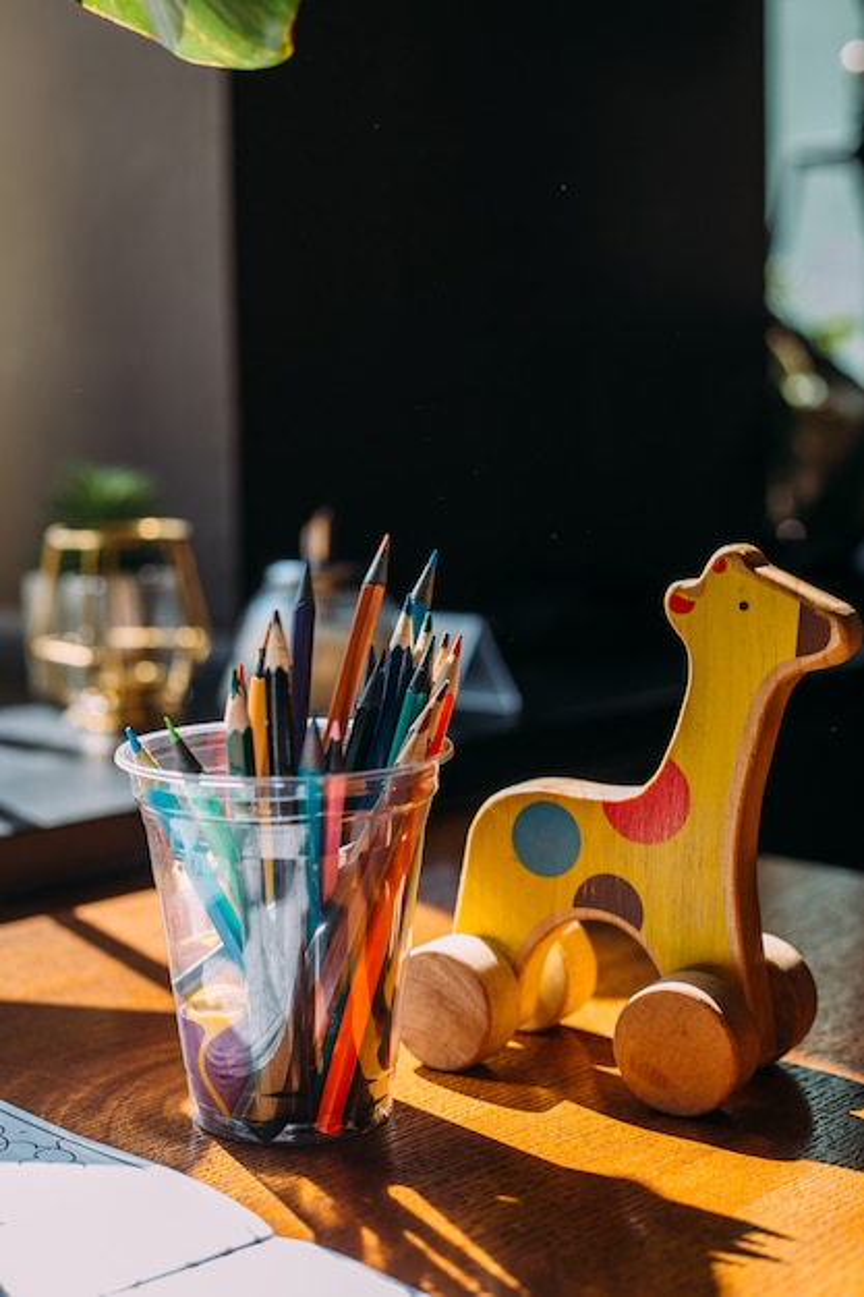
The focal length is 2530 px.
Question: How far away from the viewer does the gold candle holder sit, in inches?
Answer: About 53.5 inches.

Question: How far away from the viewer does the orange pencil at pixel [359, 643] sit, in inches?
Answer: About 27.8 inches.

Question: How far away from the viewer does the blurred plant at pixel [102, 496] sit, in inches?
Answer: About 56.5 inches.

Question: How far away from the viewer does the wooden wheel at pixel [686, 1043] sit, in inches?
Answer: About 27.6 inches.

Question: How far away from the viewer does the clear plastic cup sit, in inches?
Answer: About 26.5 inches.

